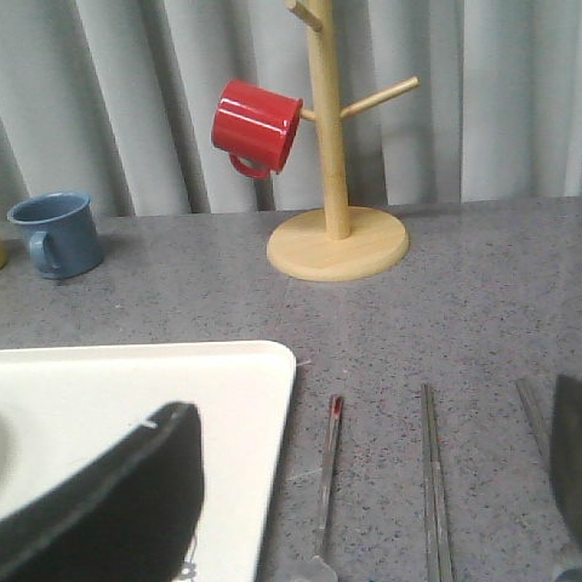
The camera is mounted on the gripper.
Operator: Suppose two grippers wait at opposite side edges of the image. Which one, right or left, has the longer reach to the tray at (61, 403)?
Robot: right
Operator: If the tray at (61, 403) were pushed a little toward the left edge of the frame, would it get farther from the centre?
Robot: yes
